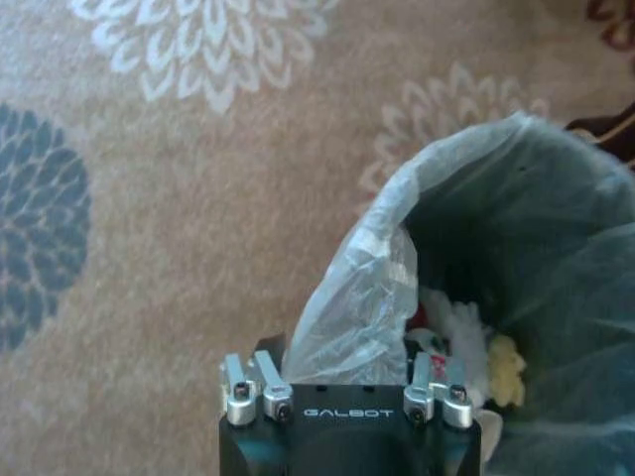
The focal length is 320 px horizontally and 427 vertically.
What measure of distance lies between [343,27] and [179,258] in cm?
39.1

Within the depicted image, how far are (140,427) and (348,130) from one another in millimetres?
434

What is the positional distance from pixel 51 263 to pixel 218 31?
0.367 m

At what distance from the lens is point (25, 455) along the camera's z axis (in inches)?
15.97

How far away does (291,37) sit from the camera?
1.760 ft

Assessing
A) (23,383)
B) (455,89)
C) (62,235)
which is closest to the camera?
(23,383)

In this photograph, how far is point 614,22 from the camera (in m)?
0.652

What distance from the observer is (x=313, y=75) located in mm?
527

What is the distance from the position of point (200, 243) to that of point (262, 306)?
0.114 m

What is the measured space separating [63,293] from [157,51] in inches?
12.53

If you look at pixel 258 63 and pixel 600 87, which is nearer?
pixel 258 63

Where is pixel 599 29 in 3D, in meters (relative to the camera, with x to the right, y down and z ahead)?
(0.557, -0.317, 0.643)

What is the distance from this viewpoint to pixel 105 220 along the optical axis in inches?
18.60

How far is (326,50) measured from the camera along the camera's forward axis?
539 millimetres

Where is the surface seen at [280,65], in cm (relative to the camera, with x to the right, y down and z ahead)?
(-6.7, -21.3, 52.5)

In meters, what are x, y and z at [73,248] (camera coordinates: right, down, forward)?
(-0.359, 0.009, 0.464)

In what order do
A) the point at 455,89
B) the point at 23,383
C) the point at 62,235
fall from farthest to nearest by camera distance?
1. the point at 455,89
2. the point at 62,235
3. the point at 23,383

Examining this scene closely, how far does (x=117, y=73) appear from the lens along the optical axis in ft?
1.713

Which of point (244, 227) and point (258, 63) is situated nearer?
point (244, 227)

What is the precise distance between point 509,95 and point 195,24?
555 mm

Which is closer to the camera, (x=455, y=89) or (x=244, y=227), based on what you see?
(x=244, y=227)

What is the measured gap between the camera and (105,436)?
412mm

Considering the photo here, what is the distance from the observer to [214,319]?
1.449 feet
